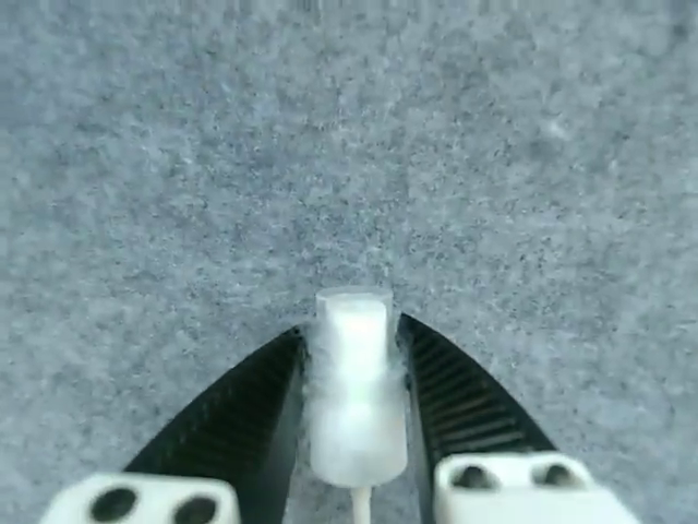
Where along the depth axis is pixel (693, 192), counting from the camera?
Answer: 11.4 centimeters
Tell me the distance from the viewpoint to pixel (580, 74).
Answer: 11.0 centimeters
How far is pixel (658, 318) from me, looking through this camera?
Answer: 12.4 centimeters
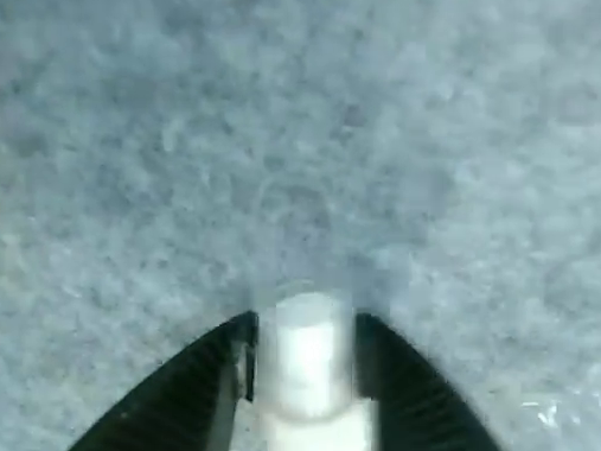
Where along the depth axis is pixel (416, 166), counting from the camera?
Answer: 10.0 centimeters
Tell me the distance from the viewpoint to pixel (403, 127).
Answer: 9.7 centimeters
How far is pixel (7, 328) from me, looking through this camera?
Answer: 13.4 centimeters
